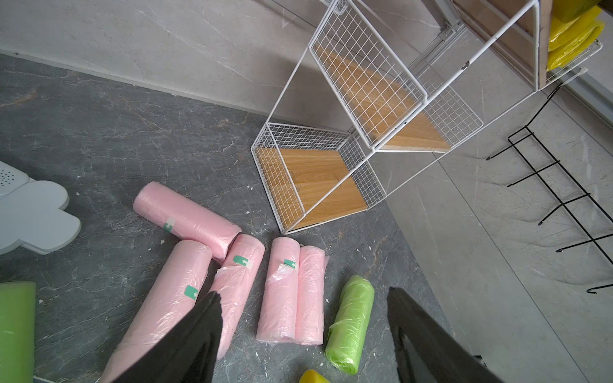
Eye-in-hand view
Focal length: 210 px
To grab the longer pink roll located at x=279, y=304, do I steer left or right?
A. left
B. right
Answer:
A. left
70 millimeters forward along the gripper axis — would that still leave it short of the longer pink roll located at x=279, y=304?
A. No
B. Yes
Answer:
B. Yes
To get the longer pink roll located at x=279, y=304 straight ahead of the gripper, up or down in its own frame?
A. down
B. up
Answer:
A. down
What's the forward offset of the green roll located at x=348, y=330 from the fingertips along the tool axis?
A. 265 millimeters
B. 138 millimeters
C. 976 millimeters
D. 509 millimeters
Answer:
B. 138 millimeters
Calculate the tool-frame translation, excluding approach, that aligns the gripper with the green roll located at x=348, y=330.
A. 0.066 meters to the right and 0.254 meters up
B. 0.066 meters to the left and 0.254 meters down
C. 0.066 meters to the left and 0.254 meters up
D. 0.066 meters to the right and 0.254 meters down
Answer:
D. 0.066 meters to the right and 0.254 meters down
